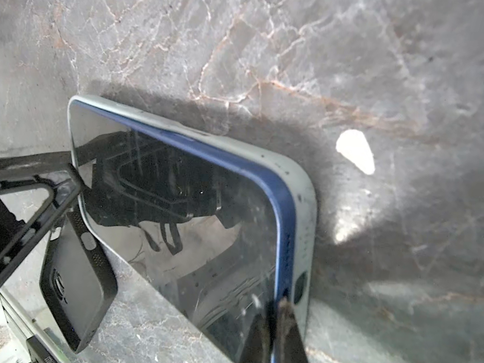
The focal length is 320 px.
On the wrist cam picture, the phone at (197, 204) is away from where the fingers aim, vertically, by 0.023 m up.
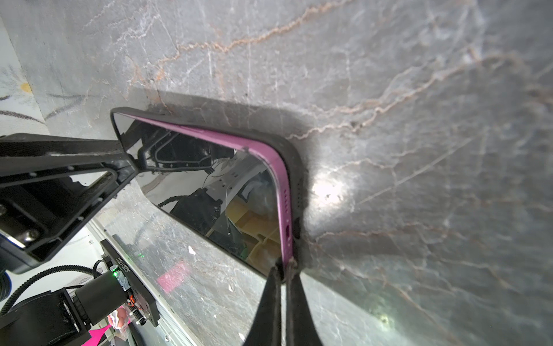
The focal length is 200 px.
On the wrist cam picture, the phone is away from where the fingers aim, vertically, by 0.036 m up.
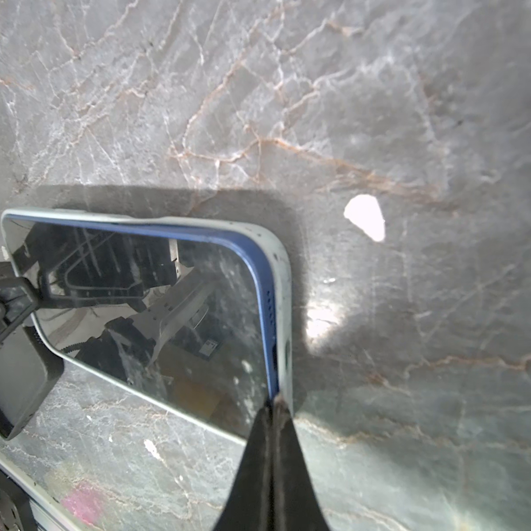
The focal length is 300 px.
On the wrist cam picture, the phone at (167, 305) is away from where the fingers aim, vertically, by 0.027 m up.
